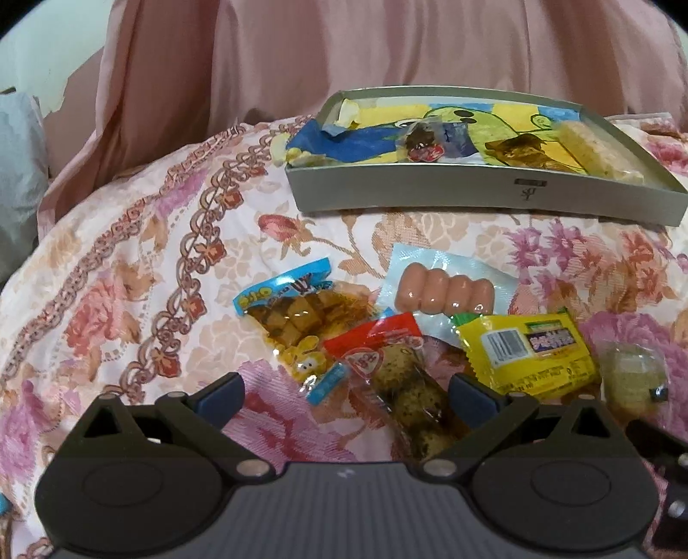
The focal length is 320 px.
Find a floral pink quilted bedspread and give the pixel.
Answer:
(141, 275)

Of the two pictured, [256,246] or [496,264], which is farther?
[256,246]

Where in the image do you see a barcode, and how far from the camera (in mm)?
[505, 347], 136 mm

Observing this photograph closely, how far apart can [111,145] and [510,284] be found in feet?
2.081

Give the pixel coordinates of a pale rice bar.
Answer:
(594,149)

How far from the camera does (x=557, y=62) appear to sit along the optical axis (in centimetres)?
37.5

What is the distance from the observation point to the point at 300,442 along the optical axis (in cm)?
15.0

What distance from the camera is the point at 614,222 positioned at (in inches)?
7.41

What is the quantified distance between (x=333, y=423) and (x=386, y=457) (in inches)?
1.32

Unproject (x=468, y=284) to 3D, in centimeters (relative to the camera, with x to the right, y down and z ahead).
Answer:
(7.8, -0.9, 19.5)

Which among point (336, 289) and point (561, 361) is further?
point (336, 289)

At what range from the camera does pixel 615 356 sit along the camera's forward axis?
14.5 cm

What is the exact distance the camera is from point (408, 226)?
0.732 ft

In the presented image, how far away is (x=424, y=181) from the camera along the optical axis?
0.197 meters

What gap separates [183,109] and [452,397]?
669 mm

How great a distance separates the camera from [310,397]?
16.8 centimetres

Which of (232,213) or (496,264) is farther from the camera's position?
(232,213)

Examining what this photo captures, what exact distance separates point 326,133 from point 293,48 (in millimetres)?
328

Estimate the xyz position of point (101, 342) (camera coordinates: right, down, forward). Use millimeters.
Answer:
(-195, 35, 195)

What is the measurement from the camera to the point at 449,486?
0.172 ft
